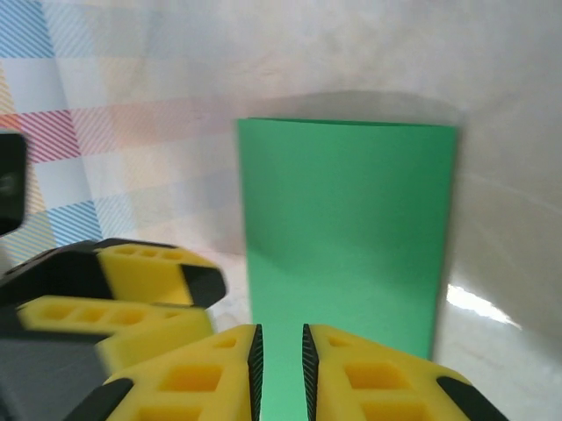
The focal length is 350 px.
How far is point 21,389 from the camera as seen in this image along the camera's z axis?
10.4 cm

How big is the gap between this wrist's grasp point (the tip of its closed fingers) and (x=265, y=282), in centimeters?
8.4

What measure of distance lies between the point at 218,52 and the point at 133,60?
13.0cm

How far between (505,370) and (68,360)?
0.124 metres

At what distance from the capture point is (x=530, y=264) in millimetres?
78

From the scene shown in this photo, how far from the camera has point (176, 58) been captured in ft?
0.642

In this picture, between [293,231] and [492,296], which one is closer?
[492,296]

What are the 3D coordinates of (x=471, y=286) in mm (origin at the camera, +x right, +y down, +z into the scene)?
(52, 20, 91)

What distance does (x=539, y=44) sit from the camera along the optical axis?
6.7cm

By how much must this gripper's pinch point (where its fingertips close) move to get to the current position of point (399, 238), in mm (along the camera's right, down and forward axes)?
(35, -27, 10)

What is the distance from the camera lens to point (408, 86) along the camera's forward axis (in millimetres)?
90

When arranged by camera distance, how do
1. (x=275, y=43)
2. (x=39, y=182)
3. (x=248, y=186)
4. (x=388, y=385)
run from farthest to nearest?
(x=39, y=182) → (x=248, y=186) → (x=275, y=43) → (x=388, y=385)

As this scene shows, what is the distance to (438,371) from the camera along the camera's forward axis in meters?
0.063

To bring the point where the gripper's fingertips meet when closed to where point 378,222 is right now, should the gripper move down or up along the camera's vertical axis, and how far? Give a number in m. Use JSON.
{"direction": "up", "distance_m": 0.032}

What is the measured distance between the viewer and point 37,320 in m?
0.110

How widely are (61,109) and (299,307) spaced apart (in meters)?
0.639

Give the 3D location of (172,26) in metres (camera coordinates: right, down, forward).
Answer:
(-0.058, -0.103, 0.190)

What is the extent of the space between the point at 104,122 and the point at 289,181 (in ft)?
1.113

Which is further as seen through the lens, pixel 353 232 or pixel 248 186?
pixel 248 186

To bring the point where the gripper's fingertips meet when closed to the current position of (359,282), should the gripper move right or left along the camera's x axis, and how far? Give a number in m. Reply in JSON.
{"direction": "right", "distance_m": 0.028}

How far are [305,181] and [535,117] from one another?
0.242 ft

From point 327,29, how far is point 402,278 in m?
0.081

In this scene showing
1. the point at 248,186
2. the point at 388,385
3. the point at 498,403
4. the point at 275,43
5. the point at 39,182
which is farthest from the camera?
the point at 39,182

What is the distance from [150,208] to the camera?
0.328m

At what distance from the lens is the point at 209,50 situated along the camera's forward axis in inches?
6.53

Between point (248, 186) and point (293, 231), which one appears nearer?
point (293, 231)

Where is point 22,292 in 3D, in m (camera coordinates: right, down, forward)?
(-0.106, 0.034, 0.142)
